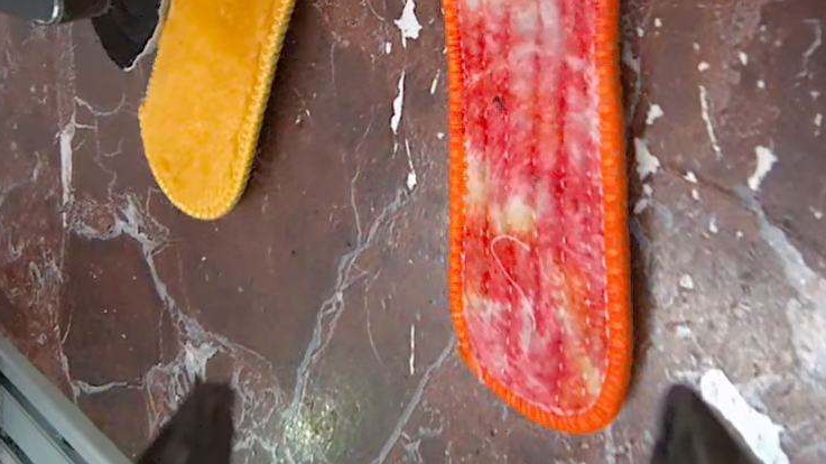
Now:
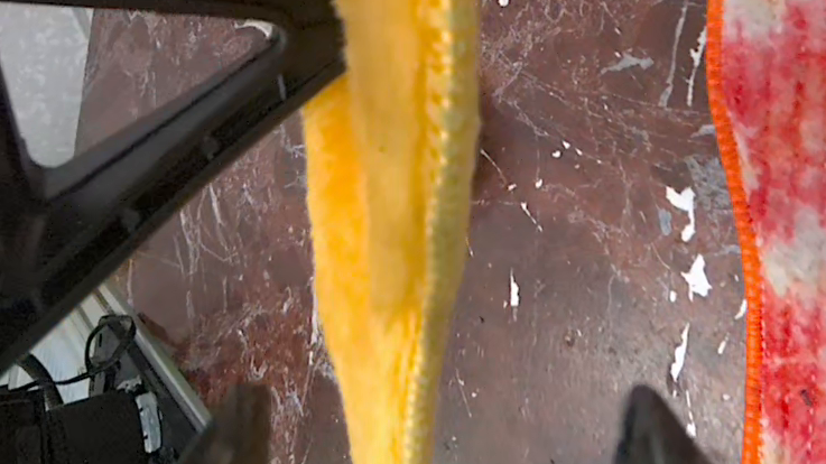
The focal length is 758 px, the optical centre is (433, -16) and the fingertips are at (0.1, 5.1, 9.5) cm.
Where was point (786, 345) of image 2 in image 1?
[481, 59]
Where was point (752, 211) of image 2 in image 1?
out of view
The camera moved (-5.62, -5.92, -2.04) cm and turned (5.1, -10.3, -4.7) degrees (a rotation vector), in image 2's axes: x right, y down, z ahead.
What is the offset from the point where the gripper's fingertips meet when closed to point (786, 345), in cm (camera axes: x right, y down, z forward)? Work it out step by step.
In image 1: (481, 59)
Lens distortion: small, but non-square pixels can throw off triangulation
Depth by eye ~ 22.4 cm
Right of the camera ~ 10.5 cm
Down from the camera ~ 10.0 cm
Offset = (right, down, depth) - fingertips = (10.5, 10.0, 22.4) - (0.1, 5.1, 9.5) = (10.4, 4.9, 12.9) cm
Is that point where the fingertips would close? no
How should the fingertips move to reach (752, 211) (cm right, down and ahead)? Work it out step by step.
In image 1: out of view, so can't triangulate
Depth by eye ~ 23.4 cm
Right of the camera ~ 9.9 cm
Down from the camera ~ 6.5 cm
Offset = (right, down, depth) - fingertips = (9.9, 6.5, 23.4) - (0.1, 5.1, 9.5) = (9.8, 1.4, 13.9) cm
Is that point where the fingertips would close? no
